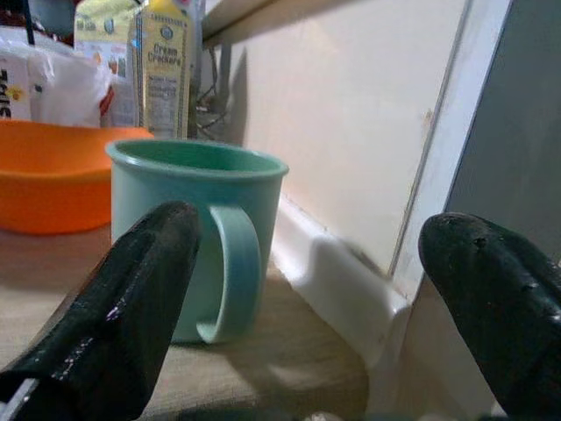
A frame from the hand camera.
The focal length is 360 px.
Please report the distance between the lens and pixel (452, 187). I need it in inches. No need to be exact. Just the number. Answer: 5
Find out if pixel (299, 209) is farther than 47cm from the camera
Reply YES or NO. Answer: NO
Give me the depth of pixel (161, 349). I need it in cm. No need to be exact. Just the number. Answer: 8
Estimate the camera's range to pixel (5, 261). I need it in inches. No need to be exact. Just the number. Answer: 7
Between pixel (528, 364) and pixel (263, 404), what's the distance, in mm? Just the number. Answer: 92
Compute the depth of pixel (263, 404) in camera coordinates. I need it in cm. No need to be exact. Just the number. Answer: 13
